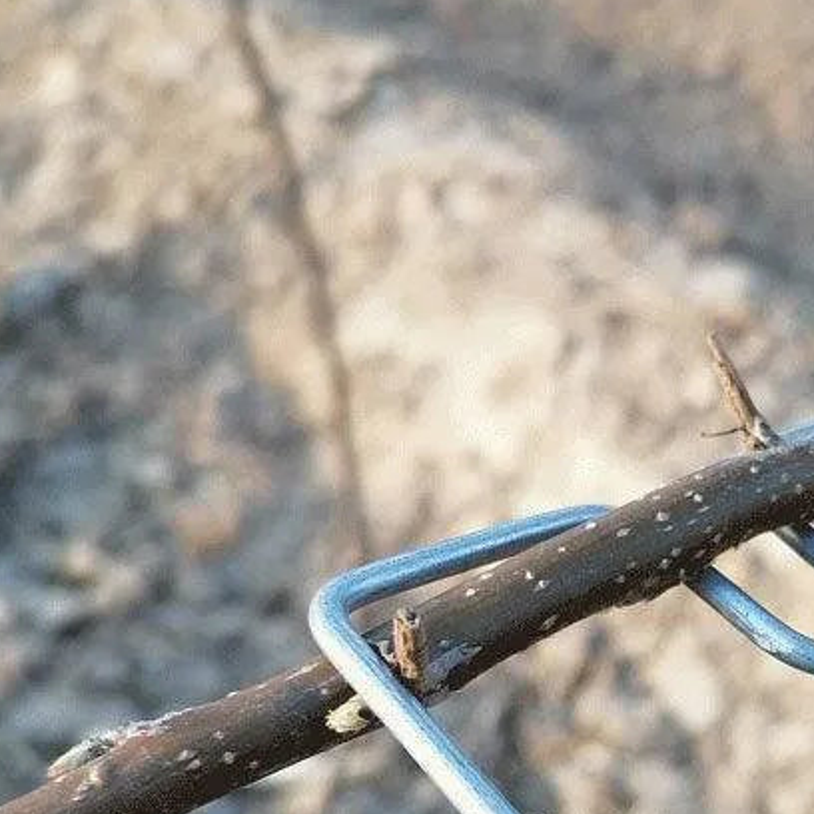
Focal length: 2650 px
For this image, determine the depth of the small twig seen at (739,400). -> 26 cm.
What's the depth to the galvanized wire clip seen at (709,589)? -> 24 cm.
